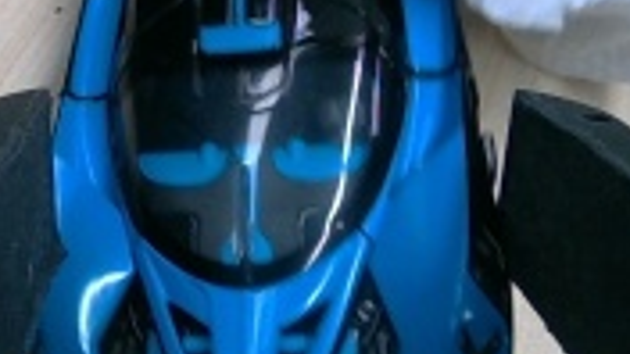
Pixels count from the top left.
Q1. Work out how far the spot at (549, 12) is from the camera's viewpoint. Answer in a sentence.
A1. The image puts the spot at (549, 12) at a depth of 12.2 cm.

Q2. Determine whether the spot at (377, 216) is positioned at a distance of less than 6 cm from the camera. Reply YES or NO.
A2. NO.

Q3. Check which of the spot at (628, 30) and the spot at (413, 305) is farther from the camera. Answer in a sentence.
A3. Of the spot at (628, 30) and the spot at (413, 305), the camera is farther from the spot at (628, 30).

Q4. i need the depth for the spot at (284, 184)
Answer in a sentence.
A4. The camera sees the spot at (284, 184) at a depth of 9.2 cm.

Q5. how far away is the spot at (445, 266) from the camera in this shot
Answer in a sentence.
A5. The spot at (445, 266) lies at roughly 9.2 cm from the camera.

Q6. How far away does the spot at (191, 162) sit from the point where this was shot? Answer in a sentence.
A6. The spot at (191, 162) appears at a camera distance of 9.4 cm.

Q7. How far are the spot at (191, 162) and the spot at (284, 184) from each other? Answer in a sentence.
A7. The real-world distance between the spot at (191, 162) and the spot at (284, 184) is approximately 1.2 cm.

